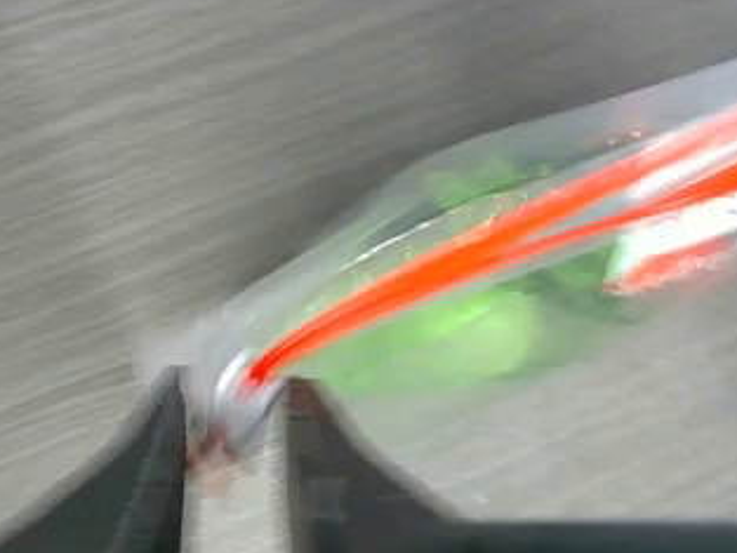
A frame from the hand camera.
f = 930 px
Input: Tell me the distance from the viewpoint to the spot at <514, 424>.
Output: 15.6 inches.
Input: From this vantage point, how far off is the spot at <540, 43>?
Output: 16.1 inches.
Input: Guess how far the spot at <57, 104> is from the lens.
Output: 14.2 inches.
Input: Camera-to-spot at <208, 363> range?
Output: 14.4 inches.
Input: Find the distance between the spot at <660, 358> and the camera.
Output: 16.2 inches.
